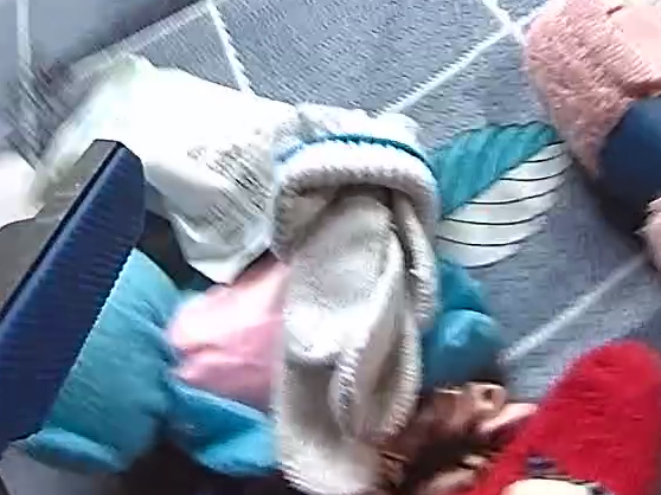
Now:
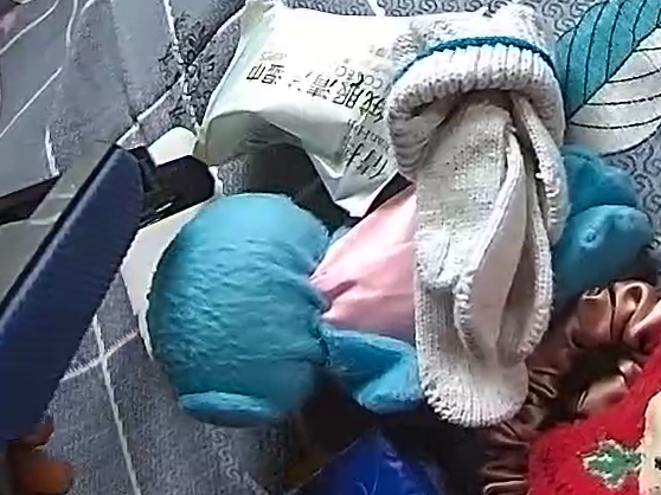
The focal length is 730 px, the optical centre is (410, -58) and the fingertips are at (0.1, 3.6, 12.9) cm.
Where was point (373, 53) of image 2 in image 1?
[252, 130]
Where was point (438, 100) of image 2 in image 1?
[328, 186]
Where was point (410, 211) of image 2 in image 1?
[276, 285]
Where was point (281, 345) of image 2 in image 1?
[135, 394]
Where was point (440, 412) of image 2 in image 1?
[291, 481]
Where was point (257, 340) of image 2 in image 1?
[114, 386]
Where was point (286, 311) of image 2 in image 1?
[143, 361]
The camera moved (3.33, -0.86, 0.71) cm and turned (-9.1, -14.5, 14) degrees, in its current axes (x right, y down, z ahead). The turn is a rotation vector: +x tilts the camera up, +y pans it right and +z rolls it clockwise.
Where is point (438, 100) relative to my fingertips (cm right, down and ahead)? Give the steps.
Match in image 1: (328, 186)
Lens distortion: small
Corrected for the turn = (328, 186) rotated by (9.1, 14.5, -14) degrees = (558, 55)
Shift in x = 558 - 438 = 120 px
Pixels from centre = 558 - 410 = 148 px
Depth = (focal length * move right - pixels from centre * move ahead) / shift = (730 * 3.33 - 148 * 0.71) / 120 = (2430.9 - 105.08) / 120 = 2325.82 / 120 = 19.4 cm
Right of the camera = (x - centre x) * depth / focal length = (438 - 410) * 19.4 / 730 = 0.7 cm
Down from the camera = (y - centre y) * depth / focal length = (100 - (-58)) * 19.4 / 730 = 4.2 cm
Offset = (right, down, depth) - fingertips = (0.7, 4.2, 19.4) - (0.1, 3.6, 12.9) = (0.6, 0.6, 6.5) cm
Between the fingers? no
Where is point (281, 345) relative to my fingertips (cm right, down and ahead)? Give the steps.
Match in image 1: (135, 394)
Lens distortion: too large to triangulate
Estimated depth ~ 17.7 cm
Right of the camera ~ -3.6 cm
Down from the camera ~ 11.1 cm
Offset = (right, down, depth) - fingertips = (-3.6, 11.1, 17.7) - (0.1, 3.6, 12.9) = (-3.7, 7.5, 4.8) cm
Between the fingers? no
